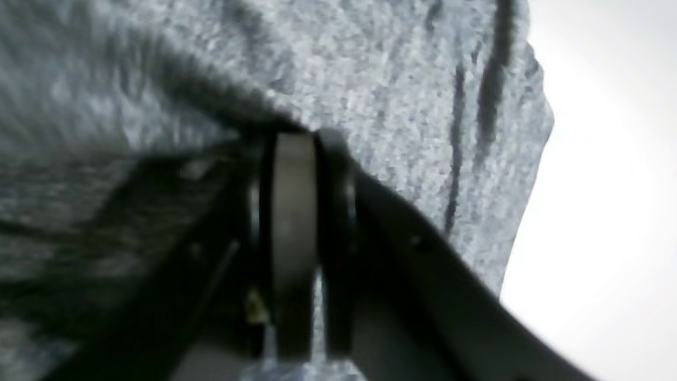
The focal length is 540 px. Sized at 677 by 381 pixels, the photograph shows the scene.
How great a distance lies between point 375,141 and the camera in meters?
0.222

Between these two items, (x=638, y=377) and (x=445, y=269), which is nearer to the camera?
(x=445, y=269)

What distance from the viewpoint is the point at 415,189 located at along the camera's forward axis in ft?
0.747

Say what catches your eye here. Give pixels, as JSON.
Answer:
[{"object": "T-shirt", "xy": [70, 24]}]

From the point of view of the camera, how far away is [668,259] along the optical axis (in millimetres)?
272

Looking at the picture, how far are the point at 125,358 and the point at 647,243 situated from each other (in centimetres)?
27.0

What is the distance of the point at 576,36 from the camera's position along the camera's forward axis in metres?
0.265

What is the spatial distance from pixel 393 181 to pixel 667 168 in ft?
0.497

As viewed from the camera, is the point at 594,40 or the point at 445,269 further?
the point at 594,40

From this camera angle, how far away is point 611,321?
10.04 inches

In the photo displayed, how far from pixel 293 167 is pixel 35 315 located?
102mm

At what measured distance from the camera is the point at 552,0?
0.262 metres

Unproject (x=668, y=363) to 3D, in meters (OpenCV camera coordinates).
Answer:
(0.156, 0.082, 0.265)

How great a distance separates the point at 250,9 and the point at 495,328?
0.175 m

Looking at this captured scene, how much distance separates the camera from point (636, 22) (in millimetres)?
281

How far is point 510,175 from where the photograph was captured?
24.0 cm

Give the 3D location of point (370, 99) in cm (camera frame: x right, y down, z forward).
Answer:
(1.3, -3.7, 22.3)

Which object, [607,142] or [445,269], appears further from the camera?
[607,142]
